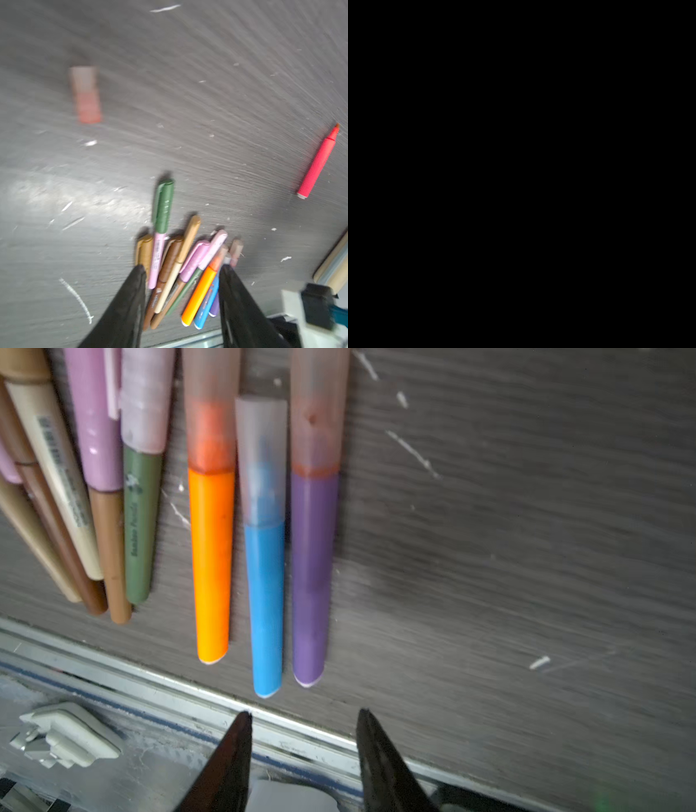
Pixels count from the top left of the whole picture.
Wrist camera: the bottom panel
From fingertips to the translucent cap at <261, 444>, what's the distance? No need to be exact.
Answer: 0.09 meters
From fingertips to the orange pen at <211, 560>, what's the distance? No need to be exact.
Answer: 0.07 meters
